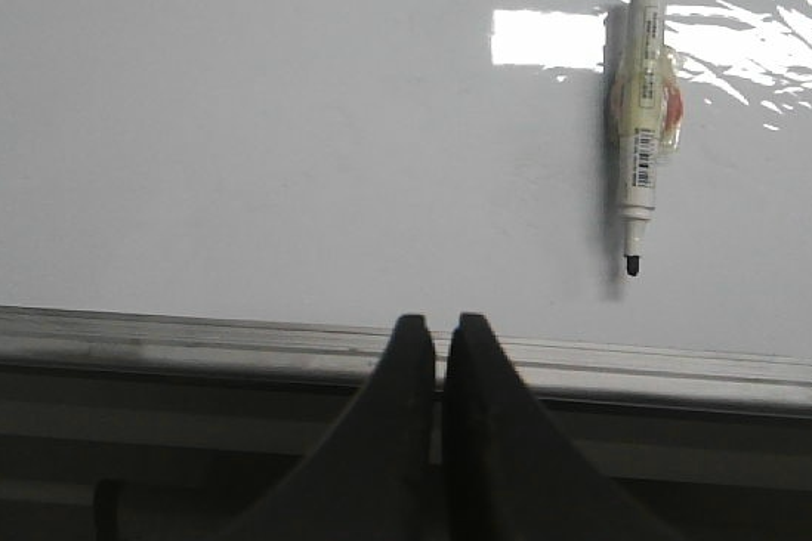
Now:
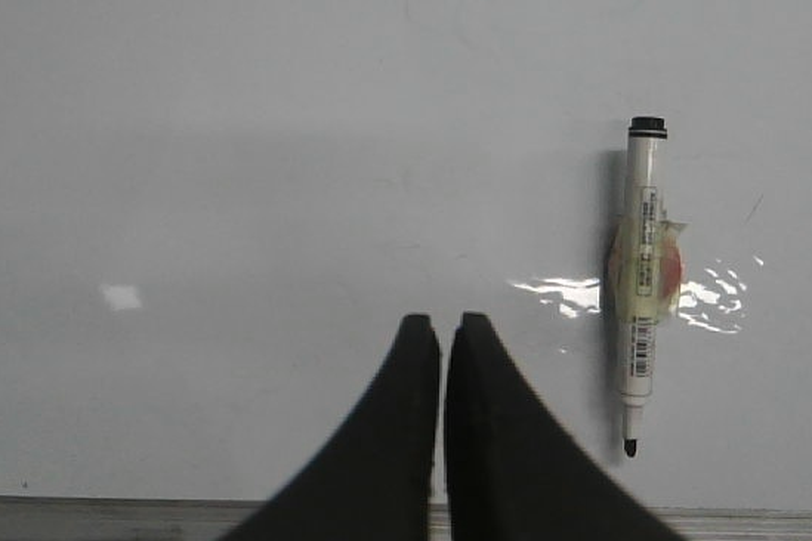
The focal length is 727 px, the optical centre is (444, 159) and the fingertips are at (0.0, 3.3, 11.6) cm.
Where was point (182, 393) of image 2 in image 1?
[158, 203]
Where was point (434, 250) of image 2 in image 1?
[435, 82]
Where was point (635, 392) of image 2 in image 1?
[637, 203]
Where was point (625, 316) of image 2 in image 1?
[627, 131]
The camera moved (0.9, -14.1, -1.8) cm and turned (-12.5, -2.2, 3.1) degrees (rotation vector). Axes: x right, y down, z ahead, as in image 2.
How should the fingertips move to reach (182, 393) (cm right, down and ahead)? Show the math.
Match in image 1: (158, 203)
Lens distortion: small
Corrected for the turn = (158, 203) rotated by (12.5, 2.2, -3.1) degrees = (186, 59)
Shift in y = 59 - 393 = -334 px
Pixels from centre = 59 - 159 = -100 px
Depth = (focal length * move down - pixels from centre * move ahead) / shift = (727 * (-14.1) - (-100) * (-1.8)) / (-334) = (-10250.7 - 180) / (-334) = -10430.7 / (-334) = 31.2 cm
Right of the camera: about -11.1 cm
Down from the camera: about 9.9 cm
From the fingertips = (right, down, depth) - fingertips = (-11.1, 9.9, 31.2) - (0.0, 3.3, 11.6) = (-11.1, 6.6, 19.6) cm
Between the fingers? no
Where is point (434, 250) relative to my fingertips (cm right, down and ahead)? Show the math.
Match in image 1: (435, 82)
Lens distortion: small
Corrected for the turn = (435, 82) rotated by (12.5, 2.2, -3.1) degrees = (454, -85)
Shift in y = -85 - 250 = -335 px
Pixels from centre = -85 - 159 = -244 px
Depth = (focal length * move down - pixels from centre * move ahead) / shift = (727 * (-14.1) - (-244) * (-1.8)) / (-335) = (-10250.7 - 439.2) / (-335) = -10689.9 / (-335) = 31.9 cm
Right of the camera = (x - centre x) * depth / focal length = (434 - 444) * 31.9 / 727 = -0.4 cm
Down from the camera = (y - centre y) * depth / focal length = (250 - 159) * 31.9 / 727 = 4.0 cm
From the fingertips = (right, down, depth) - fingertips = (-0.4, 4.0, 31.9) - (0.0, 3.3, 11.6) = (-0.4, 0.7, 20.3) cm
Between the fingers? no
